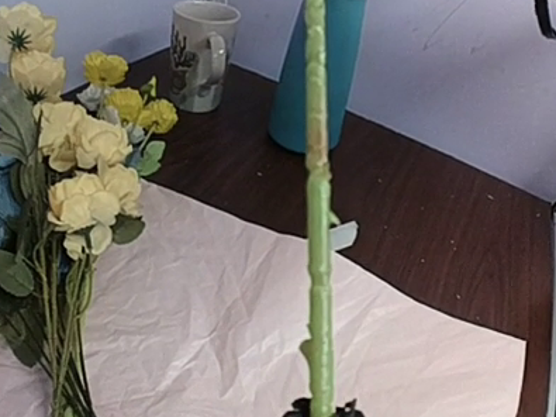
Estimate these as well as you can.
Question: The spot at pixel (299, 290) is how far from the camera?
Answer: ~41.2 centimeters

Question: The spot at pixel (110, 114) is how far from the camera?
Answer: ~52.3 centimeters

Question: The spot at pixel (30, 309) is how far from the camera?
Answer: ~33.1 centimeters

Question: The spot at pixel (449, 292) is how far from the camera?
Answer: ~47.1 centimeters

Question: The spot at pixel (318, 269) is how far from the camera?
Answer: ~10.1 centimeters

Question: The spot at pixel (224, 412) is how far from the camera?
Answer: ~32.7 centimeters

